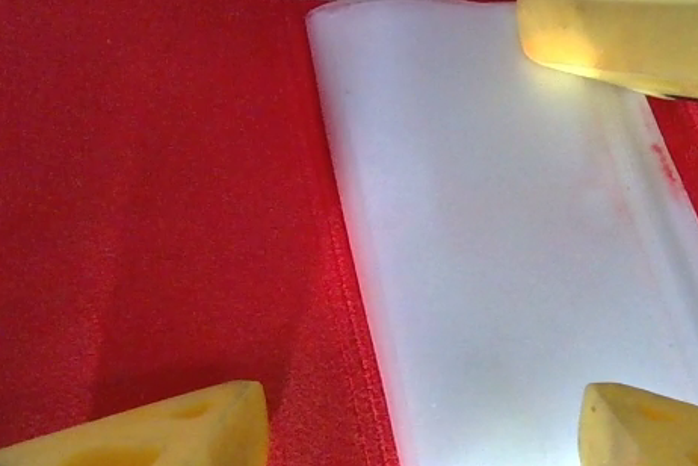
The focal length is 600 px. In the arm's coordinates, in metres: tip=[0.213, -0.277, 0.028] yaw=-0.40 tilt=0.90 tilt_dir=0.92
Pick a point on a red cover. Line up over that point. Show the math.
Red cover: pixel (135, 198)
Spot straight below the gripper: (411, 377)
Offset right in the image: about -0.048 m
Offset up in the image: about 0.027 m
Image right, in the arm's axes = (cos(yaw), sin(yaw)) = (cos(-0.40), sin(-0.40)) = (0.921, -0.389)
Image up, in the arm's axes = (-sin(yaw), cos(yaw)) = (0.389, 0.921)
Move = offset right * image right + offset up * image up = -0.048 * (0.921, -0.389) + 0.027 * (0.389, 0.921) = (-0.034, 0.044) m
New position = tip + move = (0.213, -0.277) + (-0.034, 0.044) = (0.179, -0.233) m
Distance to move = sqrt((-0.034)^2 + 0.044^2) = 0.056 m
Lined up before the move (within 0.02 m)? 0.056 >= 0.02, so no
